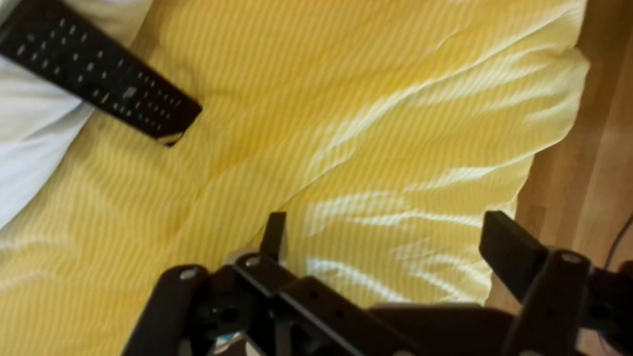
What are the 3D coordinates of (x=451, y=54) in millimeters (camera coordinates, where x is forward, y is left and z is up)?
(304, -112, 105)

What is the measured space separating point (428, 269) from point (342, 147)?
0.149m

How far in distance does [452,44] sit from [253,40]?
18.3 cm

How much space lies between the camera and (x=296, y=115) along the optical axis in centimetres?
31.4

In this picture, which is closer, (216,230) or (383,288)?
(216,230)

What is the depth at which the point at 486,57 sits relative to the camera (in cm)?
31.4

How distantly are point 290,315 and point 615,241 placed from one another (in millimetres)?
1724

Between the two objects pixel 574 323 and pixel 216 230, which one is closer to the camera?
pixel 574 323

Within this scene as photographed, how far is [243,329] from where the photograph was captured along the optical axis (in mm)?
116

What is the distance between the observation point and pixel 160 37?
1.183ft

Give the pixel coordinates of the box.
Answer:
[228,340]

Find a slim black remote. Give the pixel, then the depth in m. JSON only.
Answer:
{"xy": [99, 73], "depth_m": 0.293}

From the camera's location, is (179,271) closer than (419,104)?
Yes

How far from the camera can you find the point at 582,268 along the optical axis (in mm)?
111

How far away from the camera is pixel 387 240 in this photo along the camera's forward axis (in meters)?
0.342

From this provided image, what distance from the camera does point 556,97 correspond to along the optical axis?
0.374 m

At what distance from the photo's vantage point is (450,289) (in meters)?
0.365

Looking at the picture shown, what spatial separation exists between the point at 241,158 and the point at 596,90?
1401mm

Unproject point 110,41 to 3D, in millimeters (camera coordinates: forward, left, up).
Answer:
(286, 163, 109)
